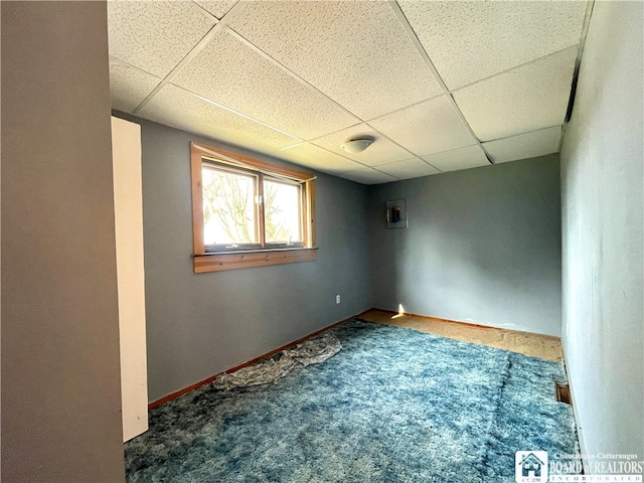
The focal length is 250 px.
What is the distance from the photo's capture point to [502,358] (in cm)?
251

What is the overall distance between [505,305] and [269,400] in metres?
3.11

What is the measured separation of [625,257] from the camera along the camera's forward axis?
2.40 feet

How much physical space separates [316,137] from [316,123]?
0.28 meters

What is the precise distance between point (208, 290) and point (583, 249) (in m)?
2.63

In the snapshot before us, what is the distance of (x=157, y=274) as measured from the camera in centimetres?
197

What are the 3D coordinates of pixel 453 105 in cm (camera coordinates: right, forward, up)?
(92, 178, 96)

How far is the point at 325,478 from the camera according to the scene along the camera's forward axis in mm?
1299

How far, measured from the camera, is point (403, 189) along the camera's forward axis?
4035 millimetres

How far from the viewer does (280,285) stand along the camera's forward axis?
9.45 ft

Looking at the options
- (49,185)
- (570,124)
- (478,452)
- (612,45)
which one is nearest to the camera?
(49,185)

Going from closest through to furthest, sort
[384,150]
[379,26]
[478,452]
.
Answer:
[379,26], [478,452], [384,150]

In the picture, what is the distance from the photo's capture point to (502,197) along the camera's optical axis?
128 inches

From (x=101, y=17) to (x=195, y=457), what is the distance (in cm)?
195

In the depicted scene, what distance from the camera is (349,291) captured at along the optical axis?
3945 millimetres

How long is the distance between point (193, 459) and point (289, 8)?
2289mm

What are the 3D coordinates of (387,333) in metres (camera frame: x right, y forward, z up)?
(0.85, 3.28, -1.19)

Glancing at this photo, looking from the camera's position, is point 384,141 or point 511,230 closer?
point 384,141

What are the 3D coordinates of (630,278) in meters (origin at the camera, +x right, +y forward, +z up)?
(0.85, 0.69, -0.10)

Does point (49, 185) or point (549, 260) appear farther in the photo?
point (549, 260)

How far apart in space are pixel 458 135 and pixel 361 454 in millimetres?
2574

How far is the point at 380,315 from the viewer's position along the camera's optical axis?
4.06 m

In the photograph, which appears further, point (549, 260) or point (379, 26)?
point (549, 260)
